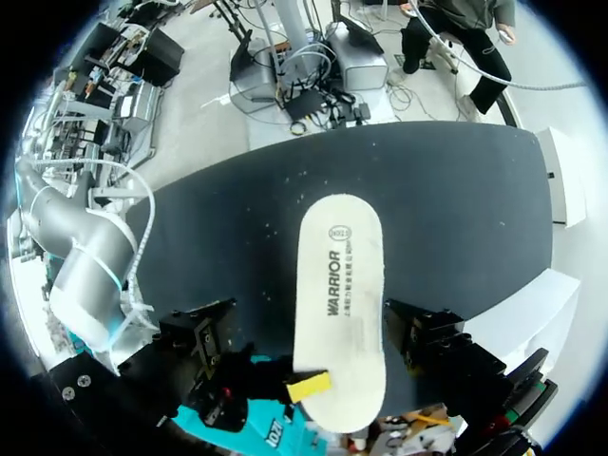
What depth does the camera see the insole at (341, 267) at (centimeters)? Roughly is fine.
Depth: 15 cm.
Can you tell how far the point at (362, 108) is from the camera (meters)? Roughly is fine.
0.84 m, roughly.
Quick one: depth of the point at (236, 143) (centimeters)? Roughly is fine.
I'd estimate 106 cm.
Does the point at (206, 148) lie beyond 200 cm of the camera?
no
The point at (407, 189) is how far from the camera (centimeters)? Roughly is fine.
29 cm.
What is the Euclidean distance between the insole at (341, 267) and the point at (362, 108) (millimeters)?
Best guess: 978 mm.
